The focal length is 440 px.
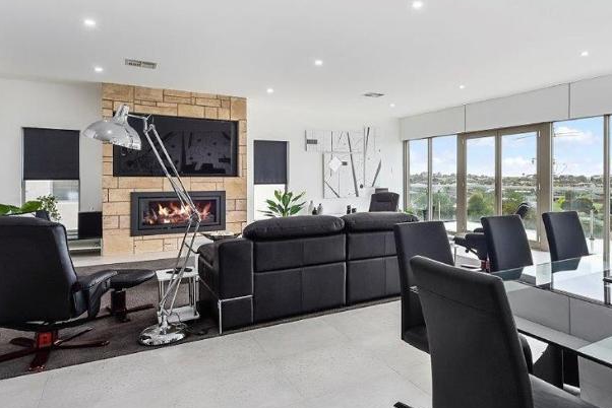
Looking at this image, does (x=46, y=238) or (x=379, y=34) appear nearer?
(x=46, y=238)

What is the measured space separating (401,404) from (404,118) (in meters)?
8.14

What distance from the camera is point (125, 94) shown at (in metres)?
7.22

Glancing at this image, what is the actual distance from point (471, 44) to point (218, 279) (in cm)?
323

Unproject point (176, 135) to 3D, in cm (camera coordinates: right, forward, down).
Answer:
(-199, 756, -113)

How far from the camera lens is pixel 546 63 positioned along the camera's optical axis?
184 inches

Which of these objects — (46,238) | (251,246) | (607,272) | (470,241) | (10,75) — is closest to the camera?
(607,272)

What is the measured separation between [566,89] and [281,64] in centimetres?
402

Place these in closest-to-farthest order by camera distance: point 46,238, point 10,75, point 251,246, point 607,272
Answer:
1. point 607,272
2. point 46,238
3. point 251,246
4. point 10,75

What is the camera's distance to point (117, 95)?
7.18 metres

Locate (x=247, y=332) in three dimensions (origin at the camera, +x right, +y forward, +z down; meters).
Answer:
(-0.40, 3.60, 0.97)

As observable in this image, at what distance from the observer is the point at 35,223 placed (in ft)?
9.65

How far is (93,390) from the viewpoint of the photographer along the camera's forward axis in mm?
2840

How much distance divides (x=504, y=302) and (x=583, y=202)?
5.84 meters

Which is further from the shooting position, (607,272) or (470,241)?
(470,241)

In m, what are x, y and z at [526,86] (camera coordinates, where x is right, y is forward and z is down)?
(3.29, 6.02, -1.76)

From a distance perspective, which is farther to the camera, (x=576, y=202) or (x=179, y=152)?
(x=179, y=152)

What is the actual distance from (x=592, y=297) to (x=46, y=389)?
299cm

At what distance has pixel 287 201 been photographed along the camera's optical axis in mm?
8191

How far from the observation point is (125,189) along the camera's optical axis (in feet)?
24.2

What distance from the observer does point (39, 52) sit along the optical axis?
5.37m

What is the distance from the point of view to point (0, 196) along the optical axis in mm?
7306

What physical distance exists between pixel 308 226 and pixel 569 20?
2828 mm
